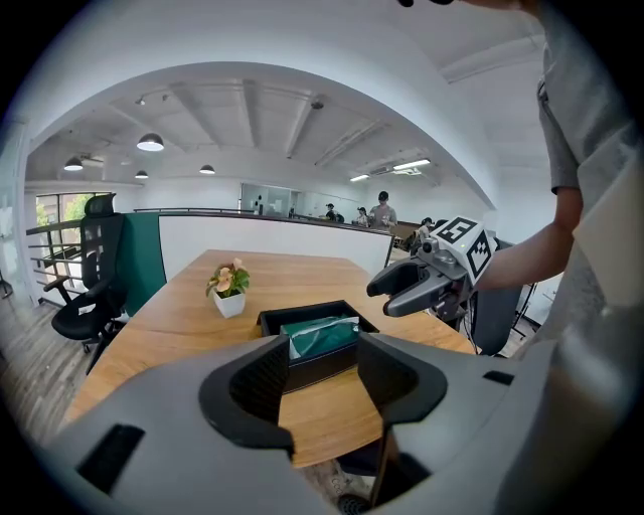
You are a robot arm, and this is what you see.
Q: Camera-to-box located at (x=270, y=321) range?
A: 279 millimetres
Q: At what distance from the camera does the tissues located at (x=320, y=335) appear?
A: 253 millimetres
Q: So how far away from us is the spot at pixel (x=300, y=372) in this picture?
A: 200 millimetres
